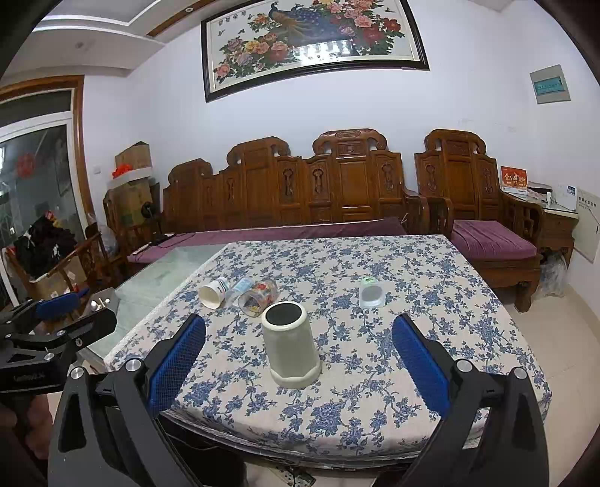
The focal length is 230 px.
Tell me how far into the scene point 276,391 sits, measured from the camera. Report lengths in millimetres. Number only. 341
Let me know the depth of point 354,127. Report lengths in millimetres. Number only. 1429
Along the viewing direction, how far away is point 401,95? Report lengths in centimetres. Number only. 124.5
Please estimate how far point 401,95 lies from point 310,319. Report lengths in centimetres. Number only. 162.9
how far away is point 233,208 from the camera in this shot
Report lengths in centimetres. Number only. 178.4
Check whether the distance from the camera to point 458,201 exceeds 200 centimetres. No.
